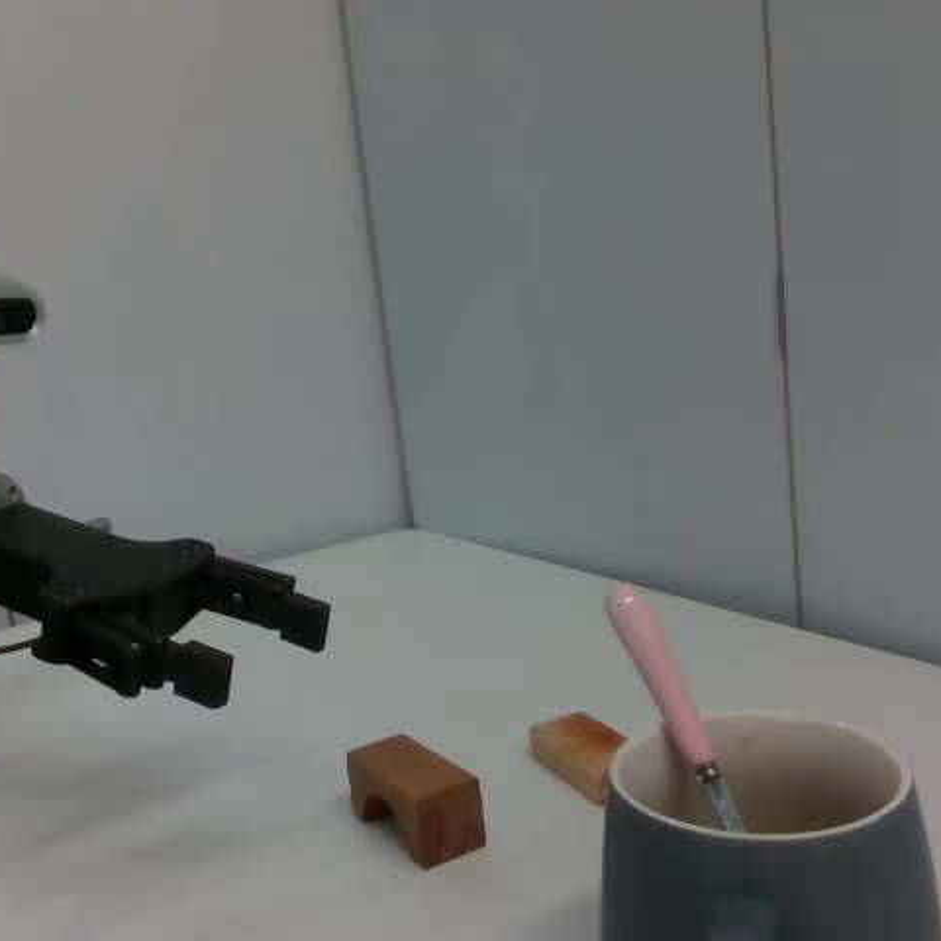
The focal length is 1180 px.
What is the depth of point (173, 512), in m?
0.940
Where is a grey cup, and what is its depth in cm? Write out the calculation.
Pixel: (828, 863)
Edges: (606, 827), (924, 827)
Size in pixels = 924 - 606 = 318 px
True size ~ 7.7 cm
Depth = focal length * true size / size in pixels = 1180 * 7.7 / 318 = 28.6 cm
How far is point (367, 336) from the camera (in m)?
0.992
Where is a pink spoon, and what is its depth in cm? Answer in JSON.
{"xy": [632, 616], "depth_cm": 34.4}
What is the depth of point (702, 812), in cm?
34.3
